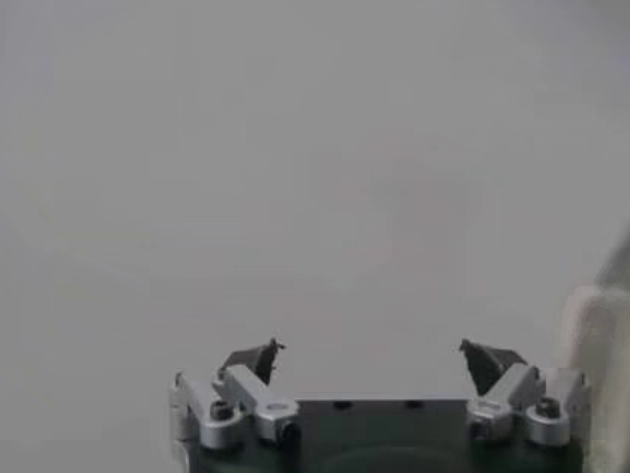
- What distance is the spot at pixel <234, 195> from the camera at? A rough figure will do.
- about 53 centimetres
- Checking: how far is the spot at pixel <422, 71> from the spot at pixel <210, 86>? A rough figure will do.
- about 23 centimetres
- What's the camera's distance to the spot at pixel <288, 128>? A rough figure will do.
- about 53 centimetres
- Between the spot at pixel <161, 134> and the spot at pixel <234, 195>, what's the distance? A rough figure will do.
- about 10 centimetres
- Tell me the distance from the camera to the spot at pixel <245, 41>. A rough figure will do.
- about 54 centimetres
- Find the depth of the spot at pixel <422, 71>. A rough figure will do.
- about 53 centimetres
